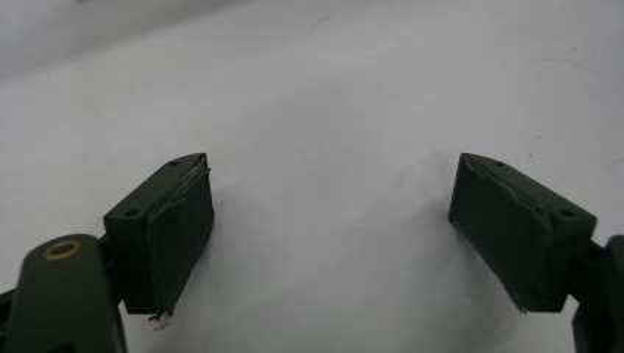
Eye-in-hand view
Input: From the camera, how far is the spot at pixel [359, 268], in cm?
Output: 10.0 cm or so.
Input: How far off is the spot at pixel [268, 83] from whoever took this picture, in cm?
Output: It's roughly 13.1 cm from the lens.
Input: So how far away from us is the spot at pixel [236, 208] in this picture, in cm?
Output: Close to 10.8 cm.
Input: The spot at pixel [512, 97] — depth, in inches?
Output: The depth is 5.1 in.
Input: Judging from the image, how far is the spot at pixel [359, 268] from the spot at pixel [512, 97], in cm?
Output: Estimated: 9.5 cm.
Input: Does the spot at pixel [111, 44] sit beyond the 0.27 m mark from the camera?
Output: No.
